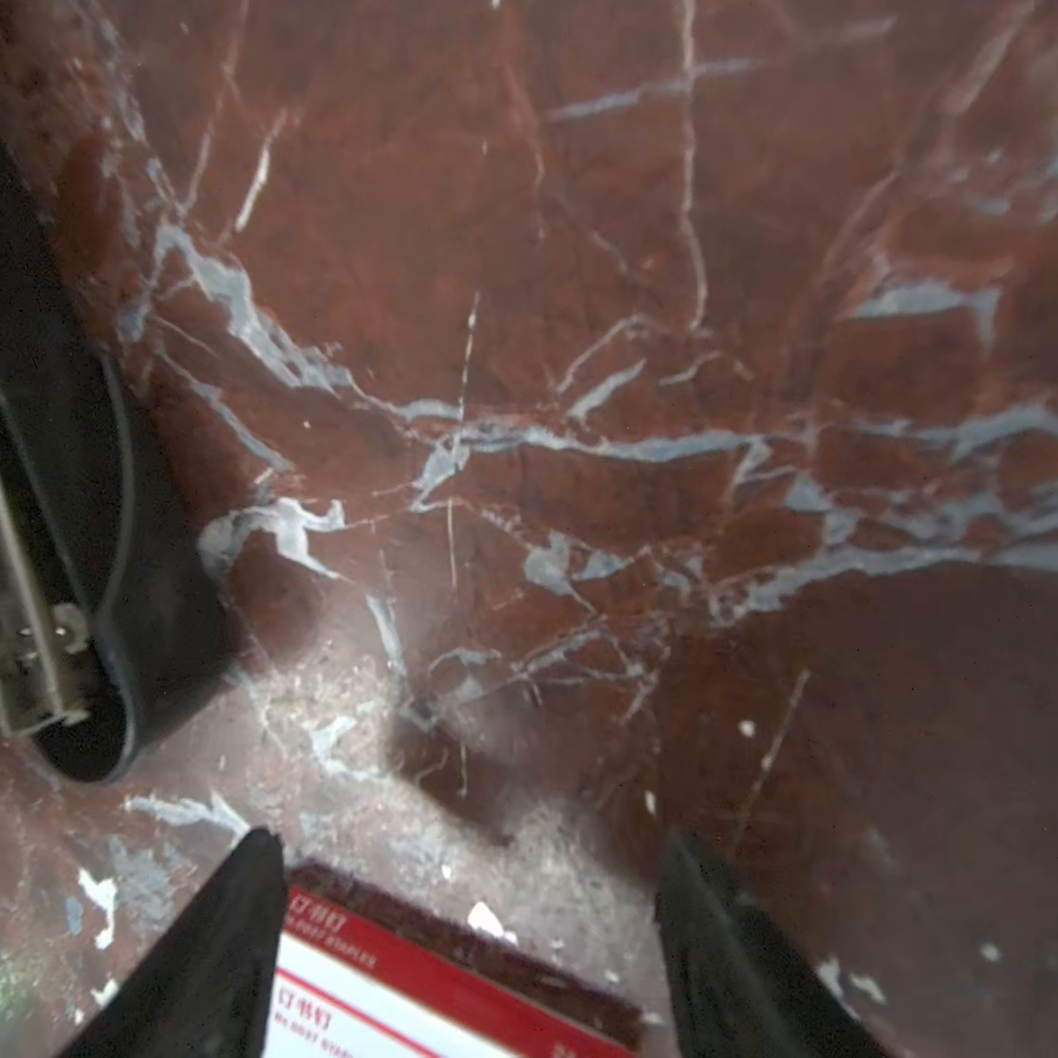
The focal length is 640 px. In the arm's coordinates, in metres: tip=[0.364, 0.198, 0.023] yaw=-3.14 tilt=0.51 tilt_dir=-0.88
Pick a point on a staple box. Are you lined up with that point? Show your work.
Staple box: pixel (433, 985)
Spot straight below the gripper: (487, 804)
Error right in the picture ~ -0.008 m
Error up in the picture ~ -0.029 m
Picture right, in the arm's axes = (cos(yaw), sin(yaw)) = (cos(-3.14), sin(-3.14)) = (-1.000, -0.002)
Picture up, in the arm's axes = (-sin(yaw), cos(yaw)) = (0.002, -1.000)
Move = error right * picture right + error up * picture up = -0.008 * (-1.000, -0.002) + (-0.029) * (0.002, -1.000) = (0.008, 0.029) m
Goal = tip + move = (0.364, 0.198) + (0.008, 0.029) = (0.372, 0.227) m
Distance to move = sqrt(0.008**2 + 0.029**2) = 0.030 m
Lined up (within 0.02 m)? 0.030 >= 0.02, so no
